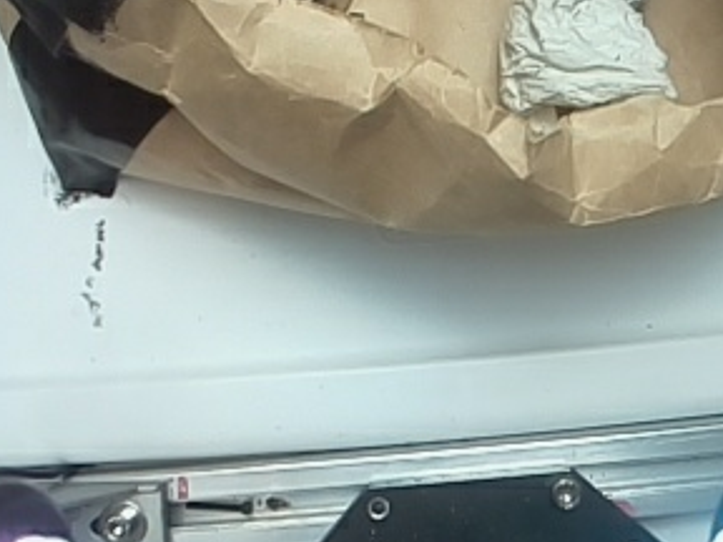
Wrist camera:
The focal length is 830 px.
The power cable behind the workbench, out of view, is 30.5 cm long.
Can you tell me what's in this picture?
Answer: A creased brown paper bag or wrapper with a crumpled whitish wad in it sits on a white surface, with a metal rail and a black plate along the bottom edge.
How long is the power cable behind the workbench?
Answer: The power cable is 30.5 cm long.
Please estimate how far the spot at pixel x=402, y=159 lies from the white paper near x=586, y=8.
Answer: Around 0.106 m
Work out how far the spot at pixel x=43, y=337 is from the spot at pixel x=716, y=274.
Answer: Around 0.232 m
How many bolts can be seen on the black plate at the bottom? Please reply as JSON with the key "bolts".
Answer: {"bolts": 2}
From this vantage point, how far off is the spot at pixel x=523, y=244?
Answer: Around 0.282 m
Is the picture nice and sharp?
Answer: No, it looks rather soft and a little blurry, though the main things are still easy to make out.
